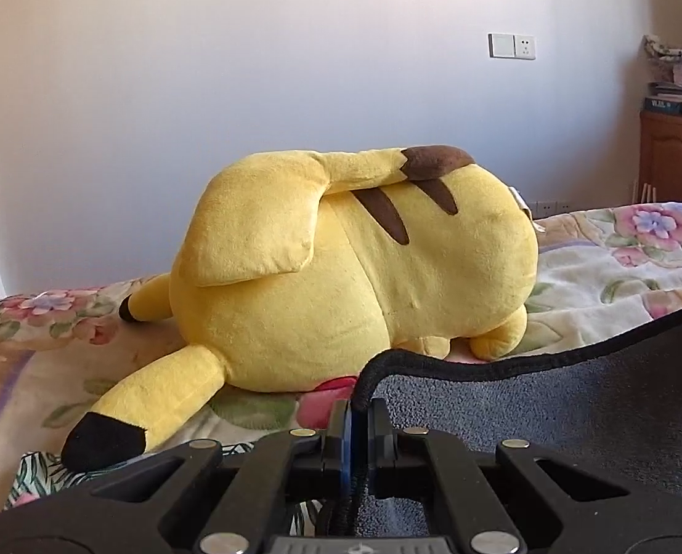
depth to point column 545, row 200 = 149.9 centimeters
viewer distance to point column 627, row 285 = 56.0 centimeters
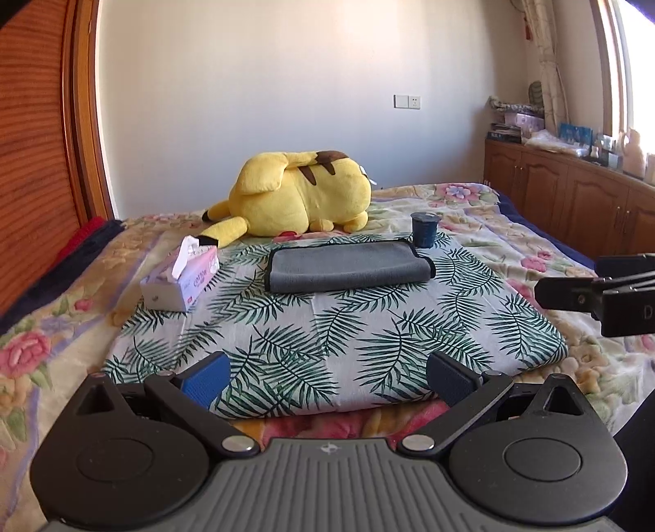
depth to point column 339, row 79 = 143.8 centimeters
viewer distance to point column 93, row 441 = 4.8 centimeters
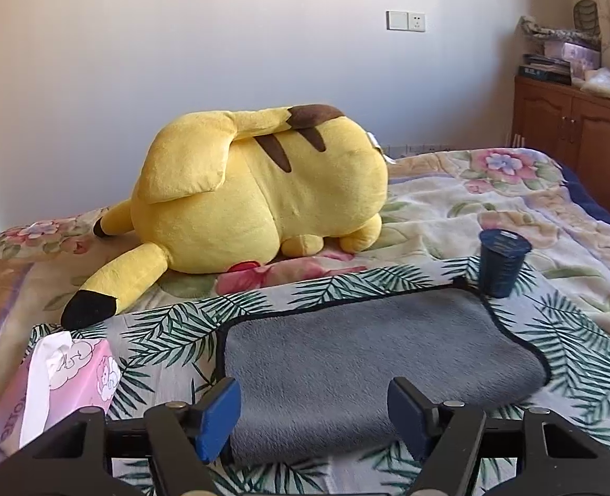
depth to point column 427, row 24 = 137.3 centimeters
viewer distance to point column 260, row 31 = 129.3 centimeters
